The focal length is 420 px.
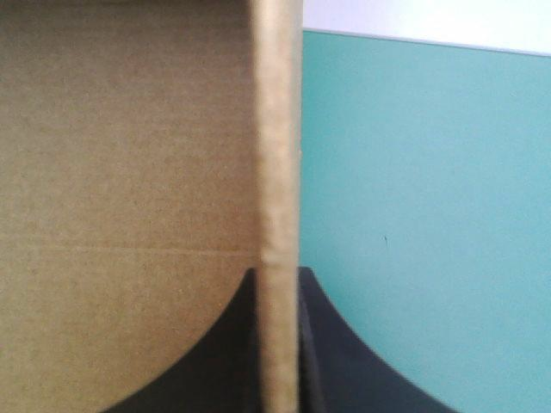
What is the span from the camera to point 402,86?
0.423 metres

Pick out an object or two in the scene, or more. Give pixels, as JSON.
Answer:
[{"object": "side wall", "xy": [277, 172]}]

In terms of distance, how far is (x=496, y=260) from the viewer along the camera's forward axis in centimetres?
35.3

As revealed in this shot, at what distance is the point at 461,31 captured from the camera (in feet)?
1.419

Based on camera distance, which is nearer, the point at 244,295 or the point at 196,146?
the point at 244,295

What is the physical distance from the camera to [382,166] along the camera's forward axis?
399mm

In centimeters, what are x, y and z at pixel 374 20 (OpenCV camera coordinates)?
(10.7, -17.8, 45.8)

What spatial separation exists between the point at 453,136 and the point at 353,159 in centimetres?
9.3

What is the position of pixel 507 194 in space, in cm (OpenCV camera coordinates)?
(20.0, 0.6, 36.9)

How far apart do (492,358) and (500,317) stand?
0.103ft

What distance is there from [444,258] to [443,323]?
0.053m

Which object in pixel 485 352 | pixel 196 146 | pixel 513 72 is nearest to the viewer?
pixel 196 146

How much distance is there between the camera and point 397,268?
1.199 feet

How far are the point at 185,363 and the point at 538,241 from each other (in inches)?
14.29

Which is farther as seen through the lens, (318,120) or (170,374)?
(318,120)

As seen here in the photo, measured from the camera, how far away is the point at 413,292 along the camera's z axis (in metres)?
0.357

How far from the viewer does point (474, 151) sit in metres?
0.387

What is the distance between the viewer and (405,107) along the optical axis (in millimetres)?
415
